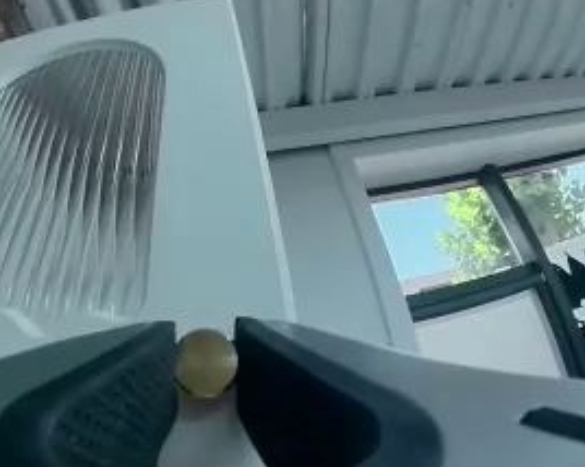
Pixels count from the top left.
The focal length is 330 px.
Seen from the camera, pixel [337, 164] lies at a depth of 1.6 meters.
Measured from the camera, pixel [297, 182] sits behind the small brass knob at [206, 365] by 1.5 meters.
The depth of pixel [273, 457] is 0.1 meters.
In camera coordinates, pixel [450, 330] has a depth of 1.6 meters.
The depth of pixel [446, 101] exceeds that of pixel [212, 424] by 1.6 meters.
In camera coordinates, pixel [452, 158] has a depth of 1.8 meters.
